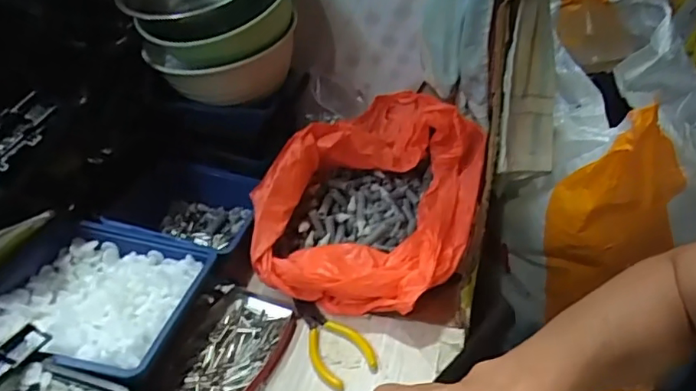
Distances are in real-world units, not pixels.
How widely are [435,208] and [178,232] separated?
0.28 meters

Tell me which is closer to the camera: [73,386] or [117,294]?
[73,386]

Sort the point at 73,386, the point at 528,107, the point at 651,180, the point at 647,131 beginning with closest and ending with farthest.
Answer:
the point at 73,386 < the point at 647,131 < the point at 651,180 < the point at 528,107

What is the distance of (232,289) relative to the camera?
52.8 cm

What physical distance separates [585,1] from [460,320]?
54.0 cm

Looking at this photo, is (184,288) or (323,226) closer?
(184,288)

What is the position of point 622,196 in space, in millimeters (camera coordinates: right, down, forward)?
(258, 1, 502)

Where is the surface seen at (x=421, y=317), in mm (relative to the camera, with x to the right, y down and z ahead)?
(67, 112, 496)

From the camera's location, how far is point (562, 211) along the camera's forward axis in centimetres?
52.8

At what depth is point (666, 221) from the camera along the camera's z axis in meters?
0.54

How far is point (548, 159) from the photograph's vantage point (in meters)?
0.57

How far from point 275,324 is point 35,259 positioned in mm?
223

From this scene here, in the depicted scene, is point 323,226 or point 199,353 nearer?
point 199,353

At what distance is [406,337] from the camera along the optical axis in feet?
1.58

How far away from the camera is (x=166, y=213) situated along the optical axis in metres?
0.62

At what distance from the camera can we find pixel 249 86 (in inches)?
22.82

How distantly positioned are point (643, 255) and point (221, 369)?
1.446ft

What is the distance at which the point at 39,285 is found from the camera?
1.606 ft

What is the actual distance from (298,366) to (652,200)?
36.9 cm

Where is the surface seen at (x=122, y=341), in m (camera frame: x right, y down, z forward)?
(-0.176, 0.115, 0.435)

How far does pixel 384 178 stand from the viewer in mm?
605

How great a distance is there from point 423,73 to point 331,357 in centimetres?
34.8

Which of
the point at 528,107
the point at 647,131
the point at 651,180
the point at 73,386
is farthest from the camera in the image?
the point at 528,107
